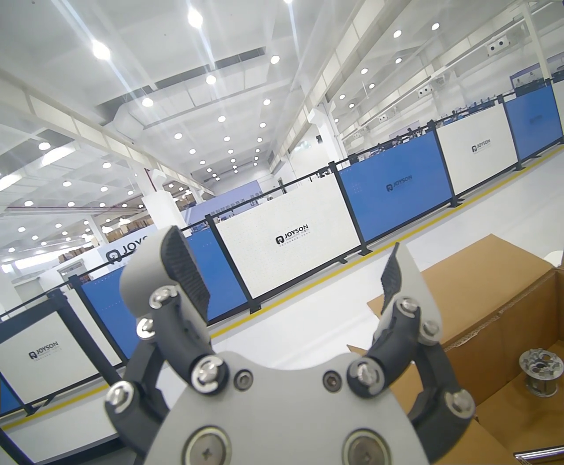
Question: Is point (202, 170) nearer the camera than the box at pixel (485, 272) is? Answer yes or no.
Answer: No.

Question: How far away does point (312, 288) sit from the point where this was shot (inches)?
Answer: Approx. 91 in.

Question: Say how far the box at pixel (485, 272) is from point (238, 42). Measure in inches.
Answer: Approx. 384 in.

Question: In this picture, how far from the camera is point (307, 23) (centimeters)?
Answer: Approx. 720 cm.

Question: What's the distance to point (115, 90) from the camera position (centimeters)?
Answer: Approx. 675 cm.

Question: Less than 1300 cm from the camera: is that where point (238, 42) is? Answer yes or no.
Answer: Yes.

